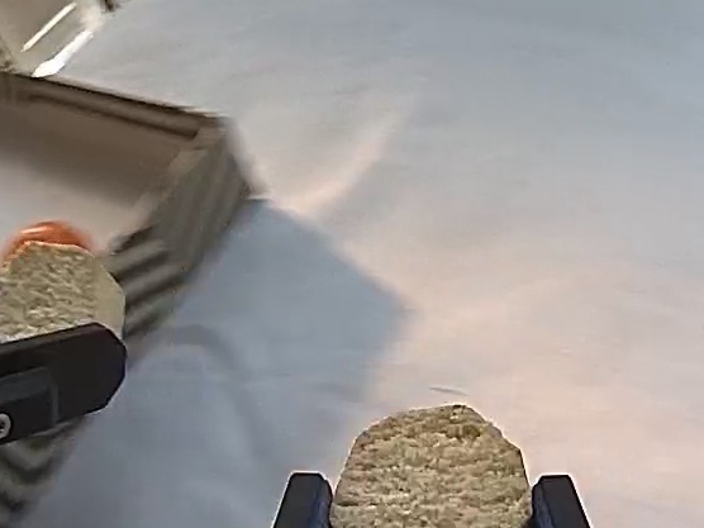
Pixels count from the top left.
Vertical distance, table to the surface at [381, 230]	0.0 cm
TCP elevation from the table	6.0 cm
